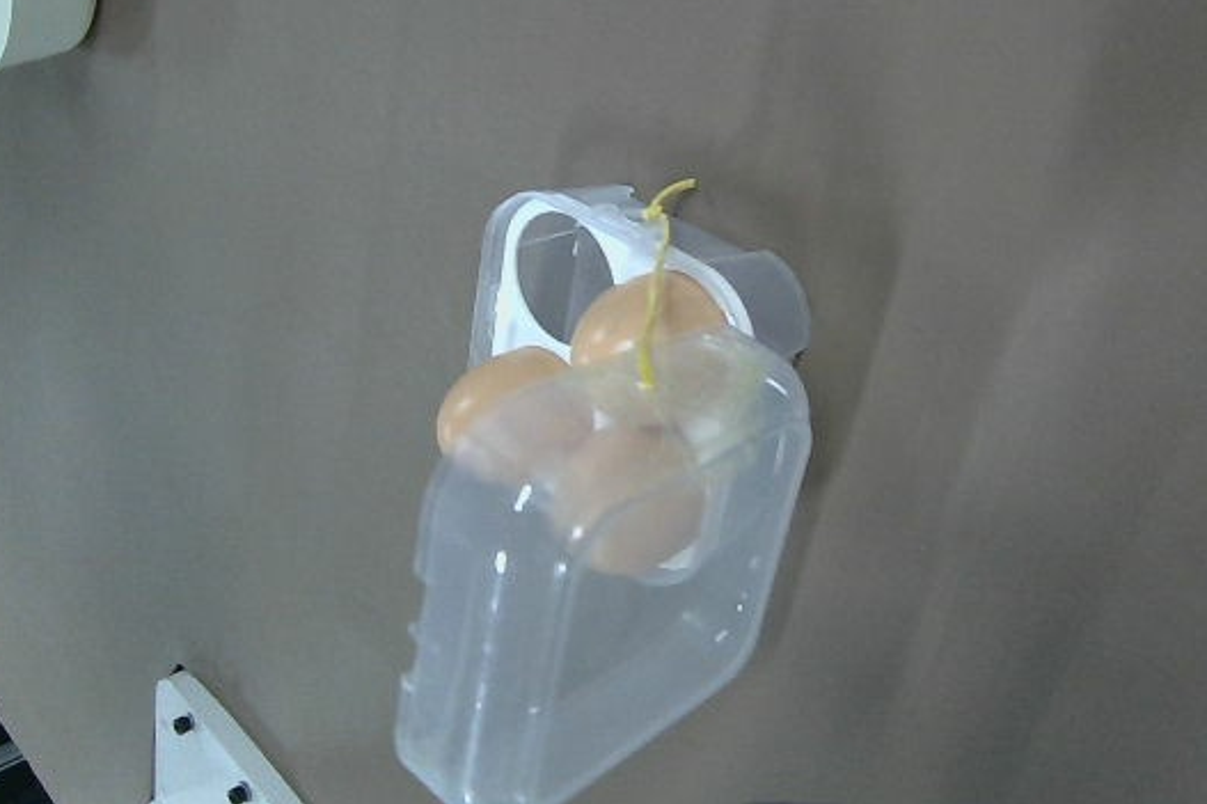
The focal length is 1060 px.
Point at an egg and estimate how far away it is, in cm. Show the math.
Position in the image: (626, 470)
Opposite edges: (620, 572), (636, 427)
Span in the image = √((636 − 620)² + (572 − 427)²) = 146 px
Actual span ≈ 2.8 cm
Distance = focal length × actual span ÷ span in the image = 1060 × 2.8 ÷ 146 = 20.3 cm
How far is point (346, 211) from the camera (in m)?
0.44
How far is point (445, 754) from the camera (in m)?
0.21
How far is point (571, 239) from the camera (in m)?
0.35
